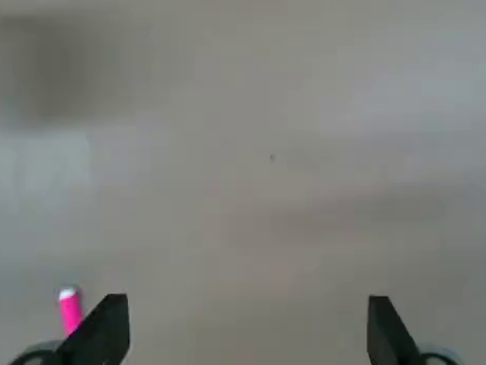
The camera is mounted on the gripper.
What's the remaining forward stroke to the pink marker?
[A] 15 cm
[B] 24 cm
[B]
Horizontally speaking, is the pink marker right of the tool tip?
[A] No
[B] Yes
[A]
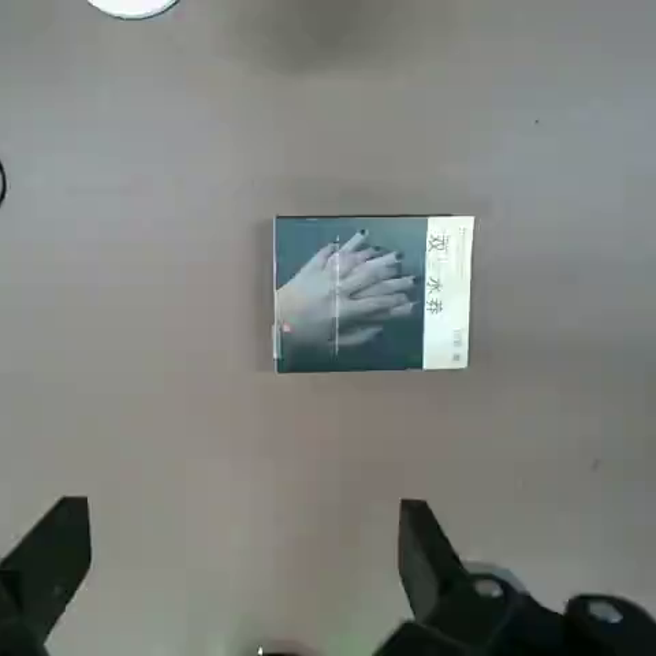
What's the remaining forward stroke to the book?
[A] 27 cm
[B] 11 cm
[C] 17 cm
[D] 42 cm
[D]
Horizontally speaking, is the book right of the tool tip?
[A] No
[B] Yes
[B]
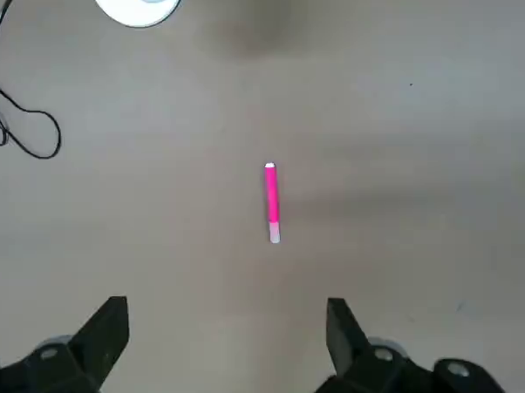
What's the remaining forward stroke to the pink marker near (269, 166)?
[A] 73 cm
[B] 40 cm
[B]
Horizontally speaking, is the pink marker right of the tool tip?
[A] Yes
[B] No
[A]
